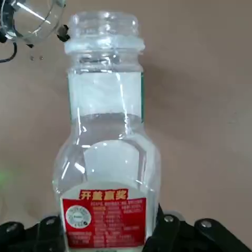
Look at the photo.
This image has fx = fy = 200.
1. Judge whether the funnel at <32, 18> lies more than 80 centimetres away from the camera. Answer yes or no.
no
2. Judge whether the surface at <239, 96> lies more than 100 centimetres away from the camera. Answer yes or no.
no
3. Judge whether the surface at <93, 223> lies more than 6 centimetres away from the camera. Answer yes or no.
yes
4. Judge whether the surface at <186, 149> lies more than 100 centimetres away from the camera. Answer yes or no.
no
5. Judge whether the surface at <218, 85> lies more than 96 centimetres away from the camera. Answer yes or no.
no
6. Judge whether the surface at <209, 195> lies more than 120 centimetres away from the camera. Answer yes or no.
no
